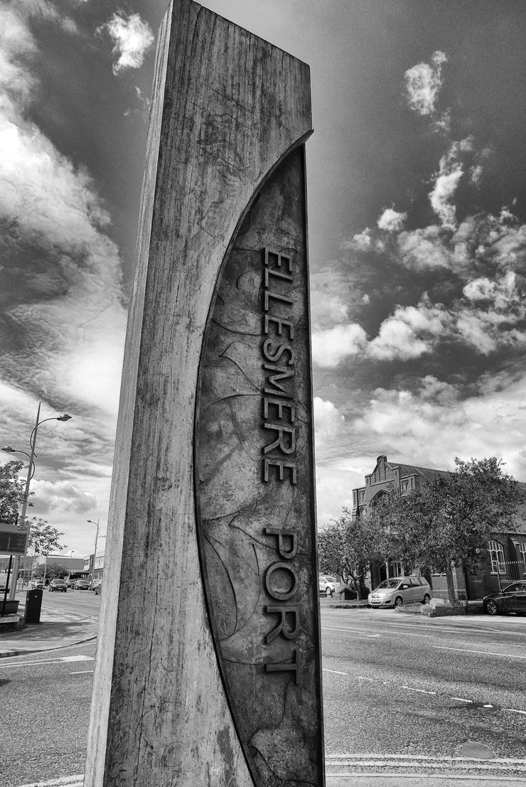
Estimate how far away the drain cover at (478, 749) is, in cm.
467.4
